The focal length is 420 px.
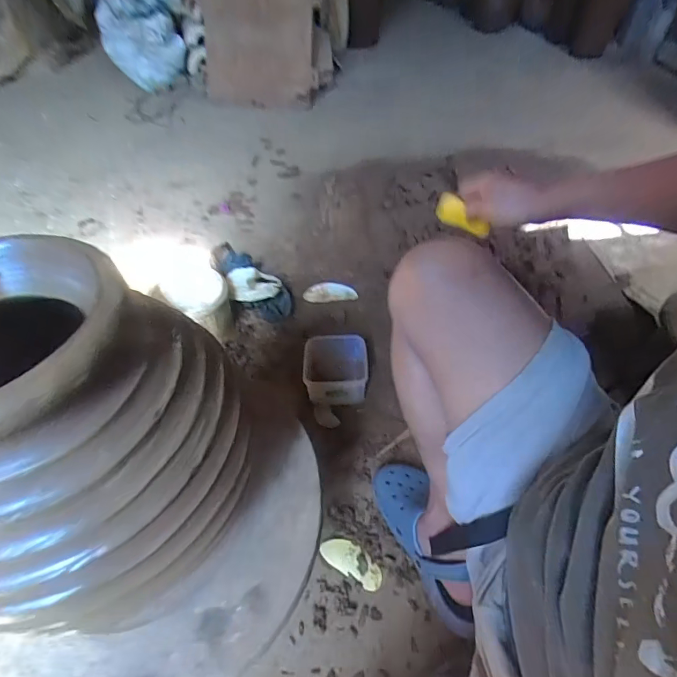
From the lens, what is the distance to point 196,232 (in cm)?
132.6

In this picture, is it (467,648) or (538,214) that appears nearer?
(538,214)

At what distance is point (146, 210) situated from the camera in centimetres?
138.2

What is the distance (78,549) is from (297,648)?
49.5 cm

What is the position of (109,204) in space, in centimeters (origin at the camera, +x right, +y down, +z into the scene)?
(-74.0, -43.3, 136.1)

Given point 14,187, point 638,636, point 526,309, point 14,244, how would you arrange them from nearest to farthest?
point 638,636 < point 14,244 < point 526,309 < point 14,187

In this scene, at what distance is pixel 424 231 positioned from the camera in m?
1.147

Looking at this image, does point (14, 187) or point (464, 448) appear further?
point (14, 187)

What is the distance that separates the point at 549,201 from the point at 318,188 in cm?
107.9

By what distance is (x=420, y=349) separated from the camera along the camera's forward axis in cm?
48.3

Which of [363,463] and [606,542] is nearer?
[606,542]

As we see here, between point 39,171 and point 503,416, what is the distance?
6.074ft

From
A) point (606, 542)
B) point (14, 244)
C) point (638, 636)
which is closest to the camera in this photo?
point (638, 636)

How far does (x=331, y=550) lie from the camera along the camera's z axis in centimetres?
71.3

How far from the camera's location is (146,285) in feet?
4.799

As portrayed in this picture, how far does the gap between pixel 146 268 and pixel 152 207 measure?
0.202 metres

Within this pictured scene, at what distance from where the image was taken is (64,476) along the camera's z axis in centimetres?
26.0

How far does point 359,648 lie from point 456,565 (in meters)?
0.212

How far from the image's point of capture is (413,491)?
727 mm

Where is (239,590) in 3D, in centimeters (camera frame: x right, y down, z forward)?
(-10.7, 27.3, 45.5)

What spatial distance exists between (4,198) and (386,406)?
1.513 meters

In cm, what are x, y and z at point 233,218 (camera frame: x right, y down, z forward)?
(-33.6, -38.2, 134.2)

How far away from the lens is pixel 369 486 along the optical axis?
0.787m
